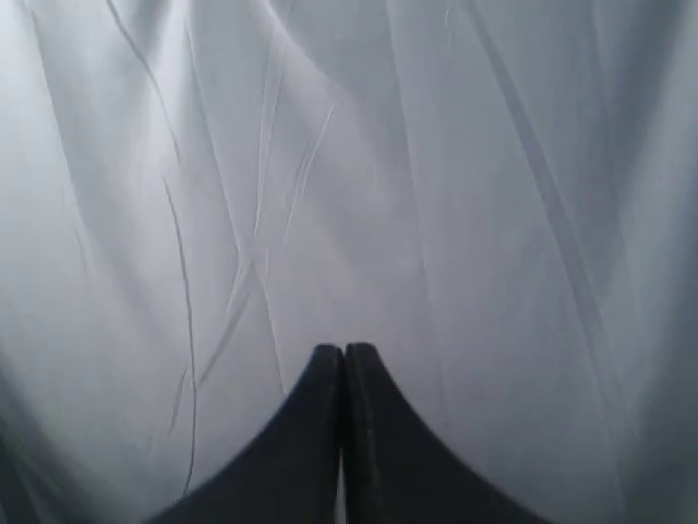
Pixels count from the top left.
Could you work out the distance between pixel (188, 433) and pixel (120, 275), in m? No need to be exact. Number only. 0.28
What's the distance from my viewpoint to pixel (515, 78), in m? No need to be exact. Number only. 0.70
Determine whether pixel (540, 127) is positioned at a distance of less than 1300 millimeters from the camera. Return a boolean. True
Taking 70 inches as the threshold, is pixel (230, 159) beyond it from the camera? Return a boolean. False
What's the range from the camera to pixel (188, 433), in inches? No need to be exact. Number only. 35
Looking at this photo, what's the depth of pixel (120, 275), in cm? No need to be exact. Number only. 85
